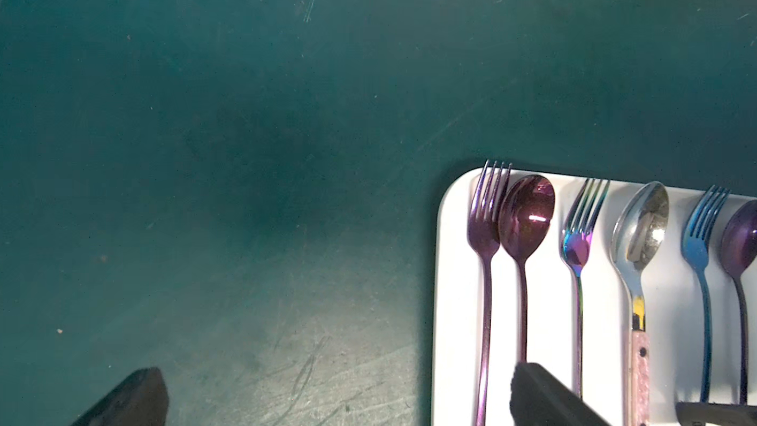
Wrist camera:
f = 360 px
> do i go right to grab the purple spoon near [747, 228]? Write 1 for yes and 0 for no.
1
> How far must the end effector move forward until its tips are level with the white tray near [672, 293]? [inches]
5.3 in
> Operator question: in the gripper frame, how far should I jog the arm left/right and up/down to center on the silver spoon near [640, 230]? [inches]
8.3 in right, 2.6 in down
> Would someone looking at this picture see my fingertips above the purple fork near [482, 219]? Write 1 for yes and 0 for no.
0
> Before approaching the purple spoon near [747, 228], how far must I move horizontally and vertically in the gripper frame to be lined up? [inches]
12.0 in right, 2.9 in down
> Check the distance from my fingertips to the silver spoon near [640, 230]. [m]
0.264 m
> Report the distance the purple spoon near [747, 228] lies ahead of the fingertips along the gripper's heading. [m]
0.156 m
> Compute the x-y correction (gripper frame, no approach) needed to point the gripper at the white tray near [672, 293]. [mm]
248 mm right, 114 mm down
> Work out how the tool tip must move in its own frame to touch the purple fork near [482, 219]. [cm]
9.7 cm right, 5.4 cm down, 13.7 cm forward
